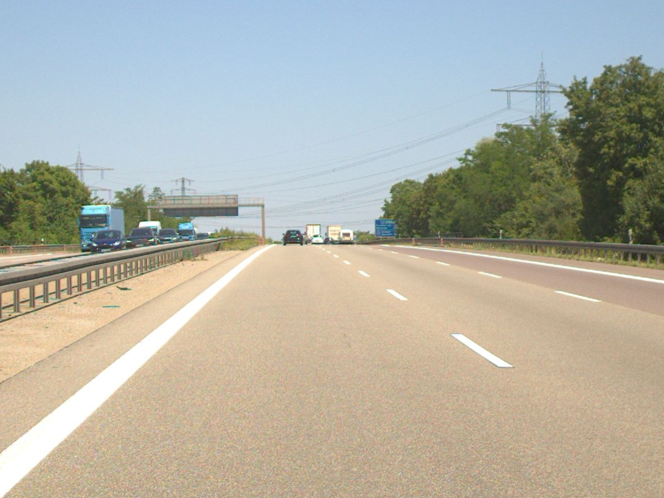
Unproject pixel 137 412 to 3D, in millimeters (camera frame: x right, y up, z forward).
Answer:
(-1508, -1260, 15229)

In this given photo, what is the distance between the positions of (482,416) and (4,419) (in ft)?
11.9

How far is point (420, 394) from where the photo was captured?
1700 centimetres

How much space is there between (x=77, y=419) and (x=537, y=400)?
4.09m

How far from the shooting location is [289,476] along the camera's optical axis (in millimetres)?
11538

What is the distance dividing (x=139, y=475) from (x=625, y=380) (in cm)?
823

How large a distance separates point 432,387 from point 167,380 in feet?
8.06

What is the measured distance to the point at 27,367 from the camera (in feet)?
64.4

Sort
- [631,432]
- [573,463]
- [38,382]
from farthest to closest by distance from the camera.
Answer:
[38,382]
[631,432]
[573,463]

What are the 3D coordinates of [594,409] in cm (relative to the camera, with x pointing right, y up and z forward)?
(212, -129, 1589)

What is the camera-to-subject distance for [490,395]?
1709cm

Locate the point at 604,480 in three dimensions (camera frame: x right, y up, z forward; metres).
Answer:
(1.62, -1.37, 11.71)

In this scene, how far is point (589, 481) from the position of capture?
1138 cm

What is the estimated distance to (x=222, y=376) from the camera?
18.9m

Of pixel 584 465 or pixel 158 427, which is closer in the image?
pixel 584 465

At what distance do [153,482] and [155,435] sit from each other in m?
2.53

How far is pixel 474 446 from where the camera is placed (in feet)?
43.5

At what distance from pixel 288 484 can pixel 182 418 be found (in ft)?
12.0

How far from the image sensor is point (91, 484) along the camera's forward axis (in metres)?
11.2

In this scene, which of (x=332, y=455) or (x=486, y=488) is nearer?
(x=486, y=488)

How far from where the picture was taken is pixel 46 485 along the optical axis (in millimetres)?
11094

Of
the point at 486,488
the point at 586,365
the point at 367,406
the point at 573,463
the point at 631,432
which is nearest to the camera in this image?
the point at 486,488
